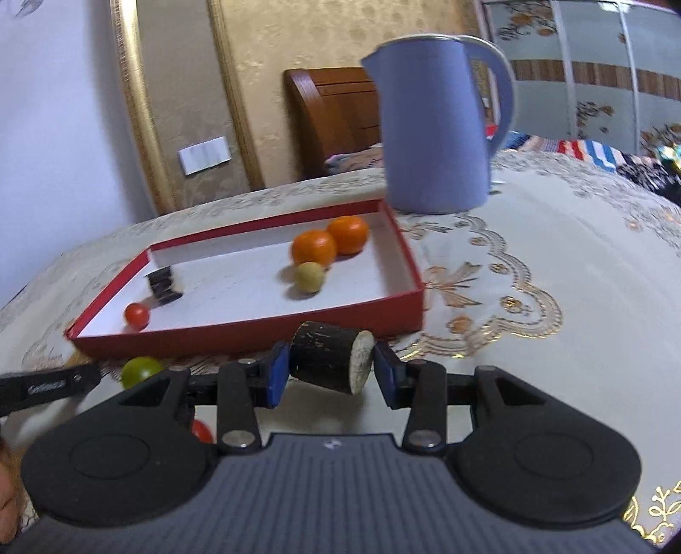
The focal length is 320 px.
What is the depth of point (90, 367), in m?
0.189
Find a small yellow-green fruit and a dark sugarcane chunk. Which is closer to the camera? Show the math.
Small yellow-green fruit: at (310, 275), depth ≈ 26.5 cm
Dark sugarcane chunk: at (330, 356), depth ≈ 12.4 cm
Compare the depths: 12.4 < 26.5
Answer: dark sugarcane chunk
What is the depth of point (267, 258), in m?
0.354
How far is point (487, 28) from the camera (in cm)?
246.8
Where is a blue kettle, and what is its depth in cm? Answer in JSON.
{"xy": [438, 151], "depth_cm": 35.7}
